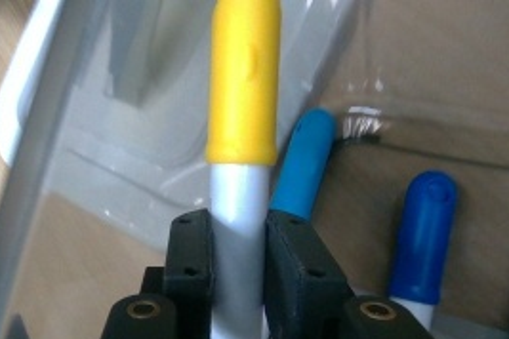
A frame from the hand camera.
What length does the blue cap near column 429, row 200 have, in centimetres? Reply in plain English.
Physically, the blue cap near column 429, row 200 is about 4.7 centimetres in length.
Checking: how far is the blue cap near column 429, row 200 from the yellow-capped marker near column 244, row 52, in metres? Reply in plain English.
A string stretched from the blue cap near column 429, row 200 to the yellow-capped marker near column 244, row 52 would measure 0.098 metres.
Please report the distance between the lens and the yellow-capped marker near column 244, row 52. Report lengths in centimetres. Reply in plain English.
The camera is separated from the yellow-capped marker near column 244, row 52 by 9.1 centimetres.
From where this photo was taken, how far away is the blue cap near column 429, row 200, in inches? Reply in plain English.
The depth of the blue cap near column 429, row 200 is 5.9 inches.
